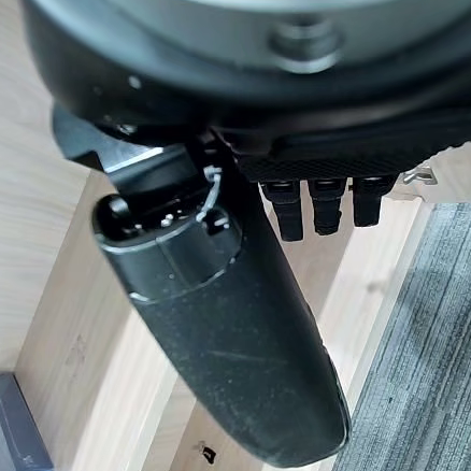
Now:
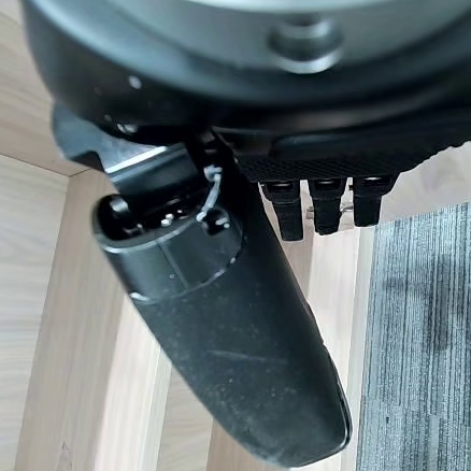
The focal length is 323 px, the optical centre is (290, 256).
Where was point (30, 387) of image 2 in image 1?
[53, 273]
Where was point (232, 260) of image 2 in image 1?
on the gripper
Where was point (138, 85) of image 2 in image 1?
on the gripper
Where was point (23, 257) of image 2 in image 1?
hidden
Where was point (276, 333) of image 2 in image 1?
on the gripper
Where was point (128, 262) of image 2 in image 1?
on the gripper
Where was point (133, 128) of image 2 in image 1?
on the gripper
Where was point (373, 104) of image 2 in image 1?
on the gripper
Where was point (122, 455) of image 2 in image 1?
[142, 362]
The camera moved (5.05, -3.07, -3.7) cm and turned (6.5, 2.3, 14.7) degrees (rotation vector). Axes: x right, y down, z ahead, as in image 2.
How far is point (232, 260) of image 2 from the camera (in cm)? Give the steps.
Same point in image 1: it moves with the camera, so can't triangulate
Depth ≈ 7.0 cm
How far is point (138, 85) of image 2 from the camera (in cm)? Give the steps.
Same point in image 1: it moves with the camera, so can't triangulate
Depth ≈ 4.8 cm
